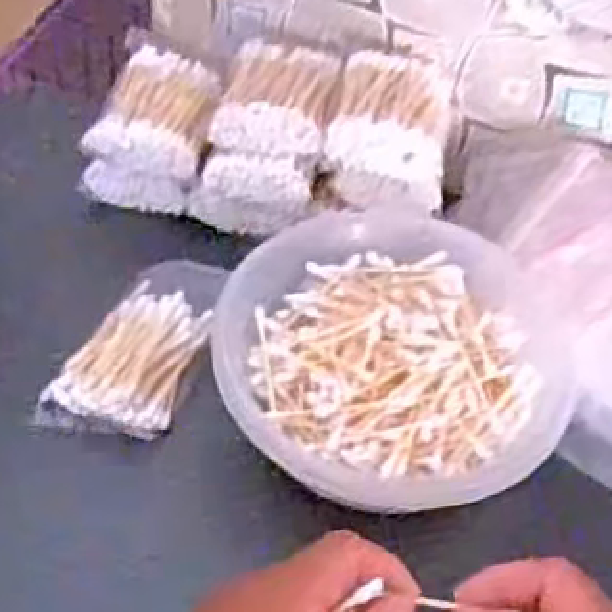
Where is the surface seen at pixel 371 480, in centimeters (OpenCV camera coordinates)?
(2.8, 7.6, 49.2)

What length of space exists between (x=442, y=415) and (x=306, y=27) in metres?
0.246

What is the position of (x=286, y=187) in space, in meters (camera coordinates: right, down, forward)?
(-0.011, -0.064, 0.618)

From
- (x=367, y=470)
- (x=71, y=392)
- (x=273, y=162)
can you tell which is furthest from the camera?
(x=273, y=162)

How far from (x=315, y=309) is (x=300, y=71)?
0.465 ft

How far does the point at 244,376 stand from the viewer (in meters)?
0.534

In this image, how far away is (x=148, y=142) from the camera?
24.09 inches

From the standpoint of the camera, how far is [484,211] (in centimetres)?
63.6

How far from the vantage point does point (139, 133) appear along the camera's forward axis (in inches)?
24.14

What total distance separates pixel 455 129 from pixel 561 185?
0.072 metres

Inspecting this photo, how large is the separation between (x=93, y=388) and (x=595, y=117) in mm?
310

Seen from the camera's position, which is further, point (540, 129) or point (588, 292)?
point (540, 129)

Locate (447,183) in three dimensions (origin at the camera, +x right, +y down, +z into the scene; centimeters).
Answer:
(8.0, -6.9, 64.7)

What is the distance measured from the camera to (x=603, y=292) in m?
0.578

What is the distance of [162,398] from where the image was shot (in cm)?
55.8

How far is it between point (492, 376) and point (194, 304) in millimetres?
158

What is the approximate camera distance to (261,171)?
610 mm

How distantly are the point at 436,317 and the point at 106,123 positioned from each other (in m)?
0.214

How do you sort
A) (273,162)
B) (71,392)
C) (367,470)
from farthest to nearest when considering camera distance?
(273,162)
(71,392)
(367,470)

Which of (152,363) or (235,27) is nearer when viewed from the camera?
(152,363)

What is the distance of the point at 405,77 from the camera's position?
2.038 ft

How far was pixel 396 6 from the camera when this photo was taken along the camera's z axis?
2.016 feet

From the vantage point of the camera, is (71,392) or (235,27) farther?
(235,27)
